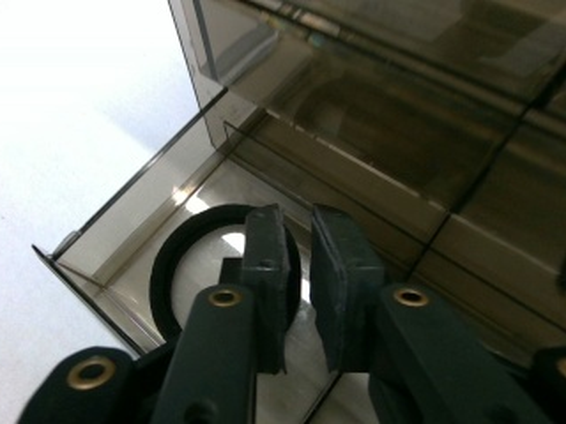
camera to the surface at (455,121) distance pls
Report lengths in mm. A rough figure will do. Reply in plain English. In camera coordinates, the surface at (455,121) has a depth of 69 mm.
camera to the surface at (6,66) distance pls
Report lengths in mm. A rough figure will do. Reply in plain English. In camera coordinates, the surface at (6,66) has a depth of 176 mm.
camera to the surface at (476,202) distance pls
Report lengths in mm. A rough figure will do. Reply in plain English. In camera coordinates, the surface at (476,202) has a depth of 81 mm.
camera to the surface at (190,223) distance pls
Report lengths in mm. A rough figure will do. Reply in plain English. In camera coordinates, the surface at (190,223) has a depth of 109 mm.
